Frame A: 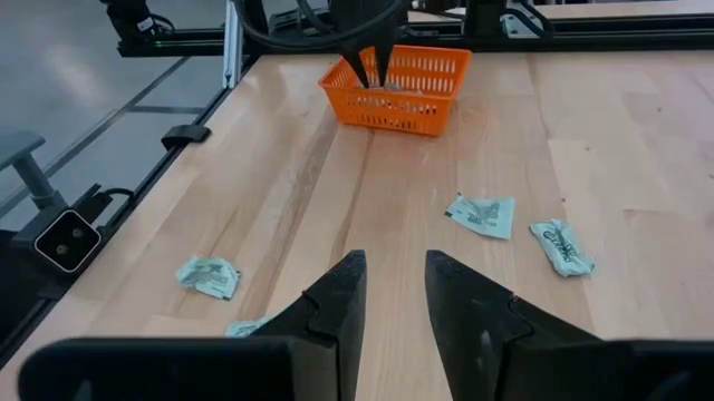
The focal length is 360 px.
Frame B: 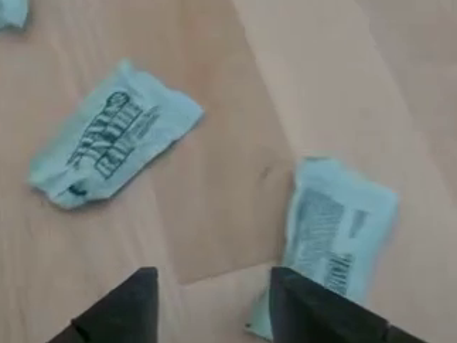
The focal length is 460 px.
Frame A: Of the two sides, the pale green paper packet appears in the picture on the right.
